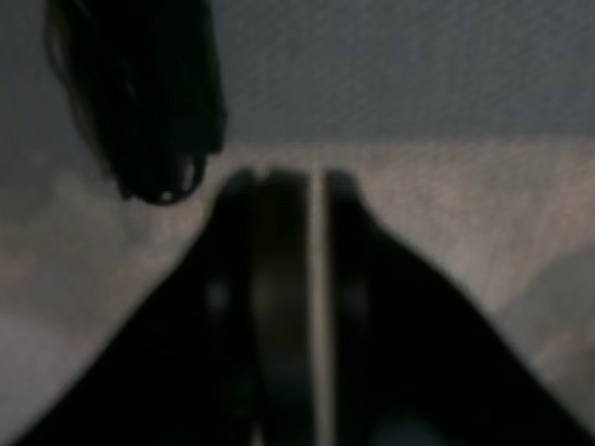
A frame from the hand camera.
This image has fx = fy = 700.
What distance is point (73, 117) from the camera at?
about 67.9 cm
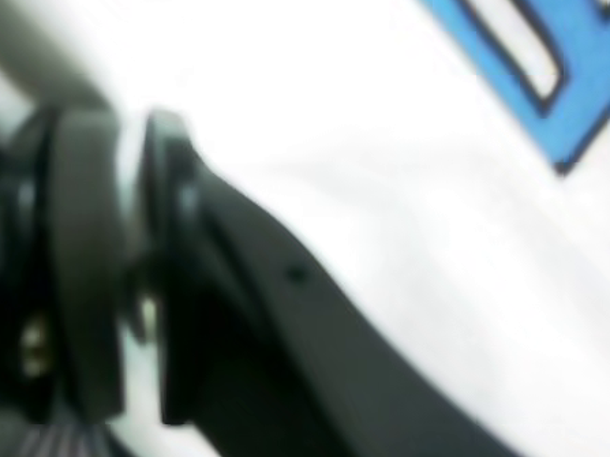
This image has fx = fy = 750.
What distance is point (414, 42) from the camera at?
about 14.4 cm
